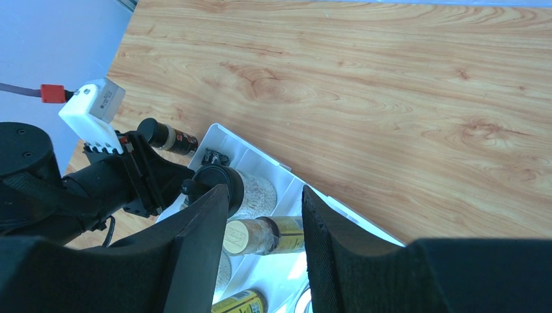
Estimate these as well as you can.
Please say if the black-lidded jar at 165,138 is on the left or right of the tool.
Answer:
Left.
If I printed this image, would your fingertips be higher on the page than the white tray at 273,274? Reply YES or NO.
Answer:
YES.
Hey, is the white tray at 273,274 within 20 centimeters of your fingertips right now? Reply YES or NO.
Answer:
NO.
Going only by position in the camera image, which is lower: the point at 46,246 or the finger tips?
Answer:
The point at 46,246.
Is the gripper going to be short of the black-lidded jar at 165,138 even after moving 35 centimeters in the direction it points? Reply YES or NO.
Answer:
NO.
